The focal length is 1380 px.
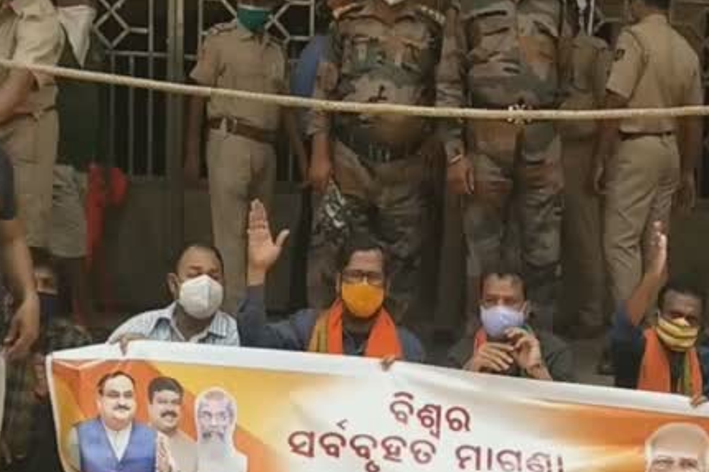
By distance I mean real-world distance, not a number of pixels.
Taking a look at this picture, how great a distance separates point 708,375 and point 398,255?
1636mm

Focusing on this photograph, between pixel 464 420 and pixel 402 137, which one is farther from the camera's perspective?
pixel 402 137

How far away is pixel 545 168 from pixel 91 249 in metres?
2.36

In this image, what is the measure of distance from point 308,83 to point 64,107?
1095mm

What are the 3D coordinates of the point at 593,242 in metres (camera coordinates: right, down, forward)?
(1.19, 0.03, 6.81)

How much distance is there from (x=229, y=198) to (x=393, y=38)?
47.0 inches

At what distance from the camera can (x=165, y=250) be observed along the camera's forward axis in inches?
292

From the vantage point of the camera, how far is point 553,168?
18.8 ft

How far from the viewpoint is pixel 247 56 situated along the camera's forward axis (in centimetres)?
651

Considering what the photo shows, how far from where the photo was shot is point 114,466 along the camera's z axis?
4.14m

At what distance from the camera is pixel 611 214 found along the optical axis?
5984 mm

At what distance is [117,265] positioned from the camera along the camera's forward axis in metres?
7.32

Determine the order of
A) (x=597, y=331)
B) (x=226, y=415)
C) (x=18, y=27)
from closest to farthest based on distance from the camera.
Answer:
(x=226, y=415) → (x=18, y=27) → (x=597, y=331)

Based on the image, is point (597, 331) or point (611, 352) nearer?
point (611, 352)

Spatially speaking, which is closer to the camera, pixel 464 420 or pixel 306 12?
pixel 464 420

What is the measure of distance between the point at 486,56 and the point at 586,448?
1.97 metres

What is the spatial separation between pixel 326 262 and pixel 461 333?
1102 mm

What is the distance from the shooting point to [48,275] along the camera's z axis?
4922mm

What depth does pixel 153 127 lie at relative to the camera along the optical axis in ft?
25.0

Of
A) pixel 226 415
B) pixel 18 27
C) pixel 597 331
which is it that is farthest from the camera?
pixel 597 331

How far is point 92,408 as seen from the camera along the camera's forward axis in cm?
417

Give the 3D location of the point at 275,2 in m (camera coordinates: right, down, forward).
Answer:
(-0.38, -1.12, 6.71)

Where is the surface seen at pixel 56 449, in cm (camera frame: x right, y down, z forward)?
(-93, 67, 436)
